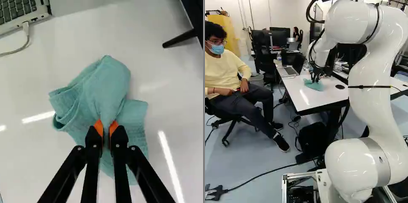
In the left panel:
Along the camera's viewing axis, the spot at x=168, y=119 is 8.1 in out.
The z-distance from the camera to the spot at x=45, y=59 is 9.4 in.
Along the camera's viewing axis, the spot at x=169, y=109 is 8.2 in out.
